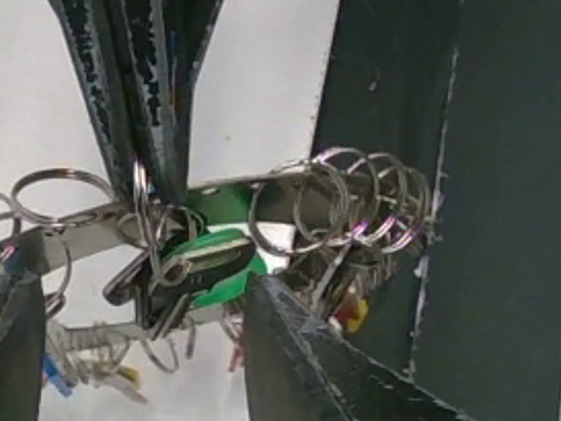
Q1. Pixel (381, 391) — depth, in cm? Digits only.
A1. 9.9

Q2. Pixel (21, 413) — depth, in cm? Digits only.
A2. 12.1

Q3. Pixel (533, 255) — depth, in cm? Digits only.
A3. 44.0

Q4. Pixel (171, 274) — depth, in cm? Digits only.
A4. 17.8

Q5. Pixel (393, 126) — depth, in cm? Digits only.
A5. 45.8

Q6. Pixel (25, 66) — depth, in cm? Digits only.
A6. 45.4

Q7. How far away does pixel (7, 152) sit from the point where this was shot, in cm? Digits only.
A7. 43.9

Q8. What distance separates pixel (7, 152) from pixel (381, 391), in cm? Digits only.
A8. 37.5

